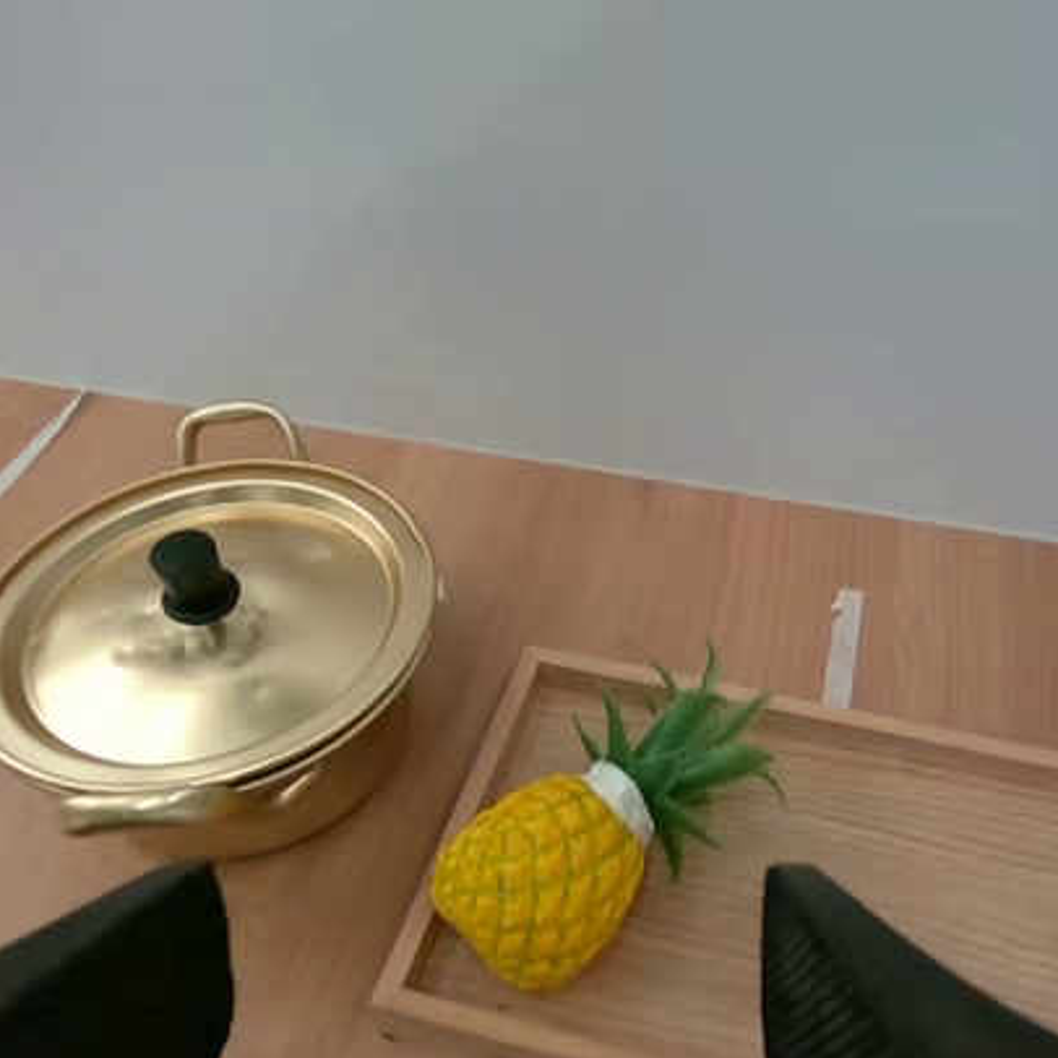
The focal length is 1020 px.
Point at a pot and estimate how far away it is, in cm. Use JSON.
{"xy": [194, 657], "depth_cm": 35.5}
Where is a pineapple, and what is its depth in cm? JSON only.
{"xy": [540, 874], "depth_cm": 30.9}
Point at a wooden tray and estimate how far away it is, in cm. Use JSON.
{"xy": [1038, 871], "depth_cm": 36.9}
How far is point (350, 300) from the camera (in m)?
0.503
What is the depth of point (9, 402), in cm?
59.3
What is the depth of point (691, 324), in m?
0.464
